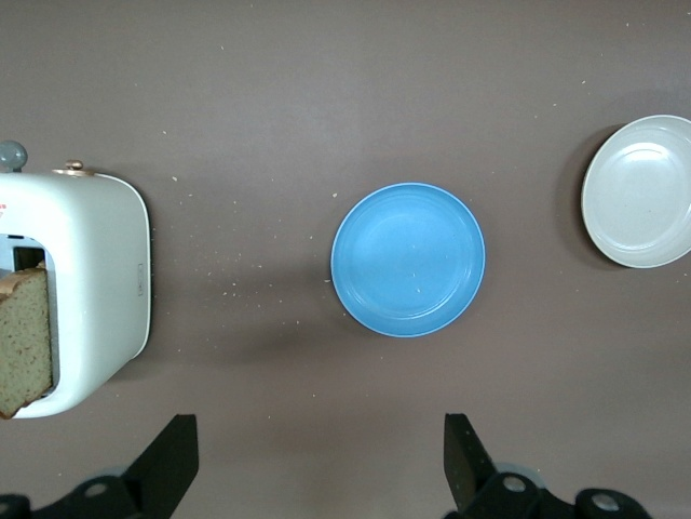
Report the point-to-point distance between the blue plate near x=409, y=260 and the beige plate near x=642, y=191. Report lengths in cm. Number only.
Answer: 32.9
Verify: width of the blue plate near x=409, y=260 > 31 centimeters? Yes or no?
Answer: no
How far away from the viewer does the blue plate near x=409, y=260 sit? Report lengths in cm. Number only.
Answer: 54.8
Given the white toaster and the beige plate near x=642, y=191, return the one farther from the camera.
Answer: beige plate
